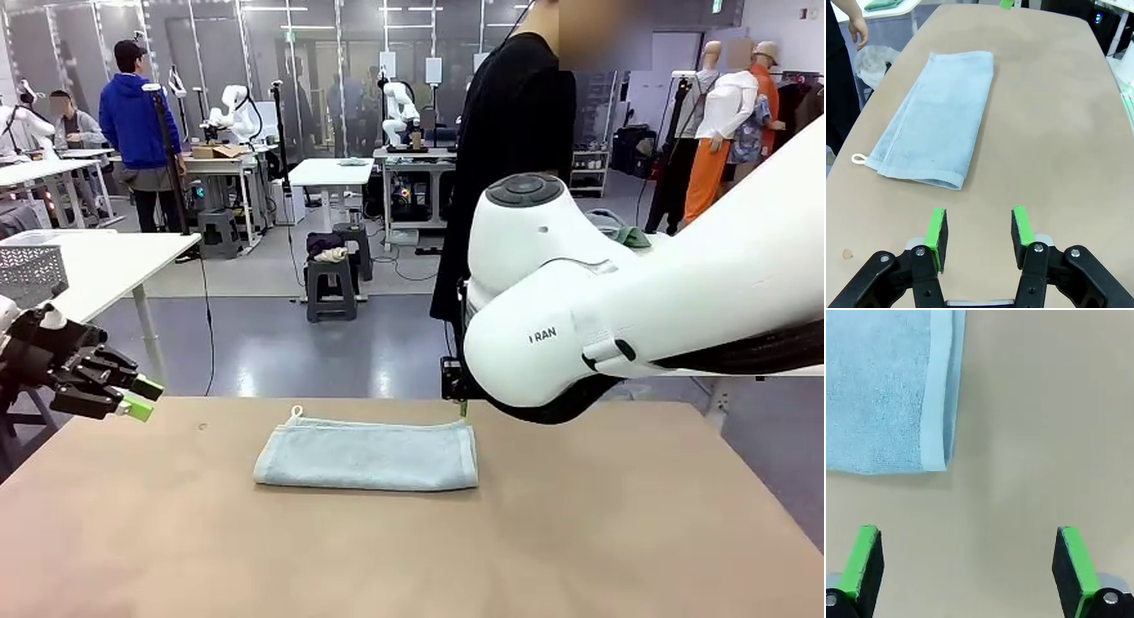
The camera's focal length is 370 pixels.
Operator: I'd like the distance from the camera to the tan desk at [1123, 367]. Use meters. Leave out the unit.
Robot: 0.314
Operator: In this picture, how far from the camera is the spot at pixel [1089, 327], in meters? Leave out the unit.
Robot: 0.308
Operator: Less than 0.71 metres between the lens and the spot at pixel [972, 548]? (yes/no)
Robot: yes
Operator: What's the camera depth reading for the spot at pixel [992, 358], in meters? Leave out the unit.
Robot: 0.305
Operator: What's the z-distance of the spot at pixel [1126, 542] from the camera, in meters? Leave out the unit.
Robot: 0.330
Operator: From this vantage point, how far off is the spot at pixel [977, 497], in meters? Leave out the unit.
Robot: 0.315
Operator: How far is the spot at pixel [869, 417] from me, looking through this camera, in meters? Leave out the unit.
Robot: 0.301
